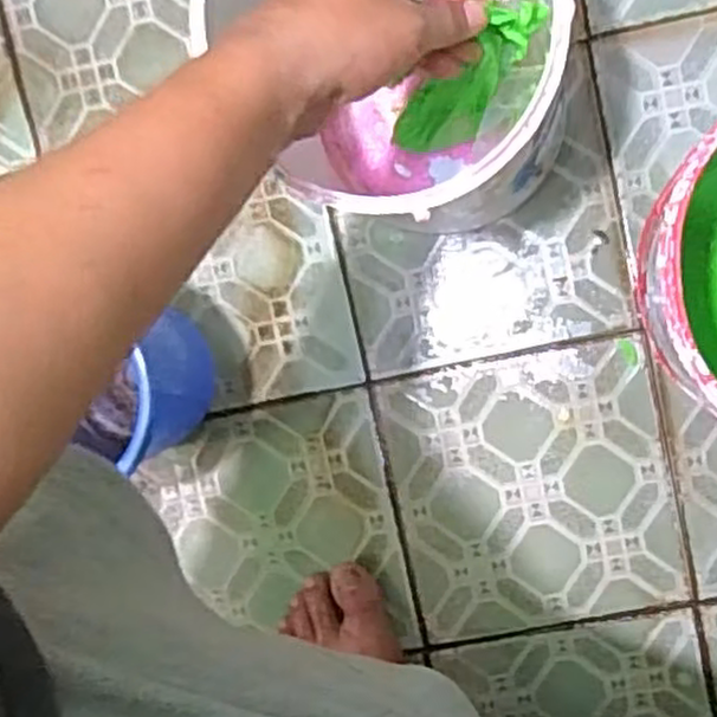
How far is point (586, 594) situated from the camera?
59.1 centimetres

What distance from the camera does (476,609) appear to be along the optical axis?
24.28 inches

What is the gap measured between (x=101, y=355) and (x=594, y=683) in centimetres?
46.0

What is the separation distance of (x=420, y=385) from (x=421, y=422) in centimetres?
2.8

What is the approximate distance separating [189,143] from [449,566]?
0.398m

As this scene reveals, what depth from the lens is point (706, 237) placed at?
526mm

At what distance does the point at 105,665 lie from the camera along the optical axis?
0.312 m

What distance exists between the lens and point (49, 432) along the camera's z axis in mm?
294

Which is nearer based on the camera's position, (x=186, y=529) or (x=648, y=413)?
(x=648, y=413)

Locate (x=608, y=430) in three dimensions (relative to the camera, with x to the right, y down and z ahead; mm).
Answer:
(182, 52, 580)

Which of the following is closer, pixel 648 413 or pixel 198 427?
pixel 648 413

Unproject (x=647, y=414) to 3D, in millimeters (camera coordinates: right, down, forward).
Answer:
(208, 41, 571)

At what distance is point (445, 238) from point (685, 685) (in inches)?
14.73

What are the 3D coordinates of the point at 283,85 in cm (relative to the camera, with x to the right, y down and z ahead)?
(-2.6, -10.9, 35.6)

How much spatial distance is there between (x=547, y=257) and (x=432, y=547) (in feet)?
0.759

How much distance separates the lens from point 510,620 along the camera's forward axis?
0.611m

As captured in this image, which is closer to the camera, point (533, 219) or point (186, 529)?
point (533, 219)

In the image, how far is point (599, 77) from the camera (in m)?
0.571

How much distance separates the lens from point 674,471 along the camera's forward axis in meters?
0.567

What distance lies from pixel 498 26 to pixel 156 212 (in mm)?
235

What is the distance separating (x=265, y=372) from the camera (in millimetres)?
649
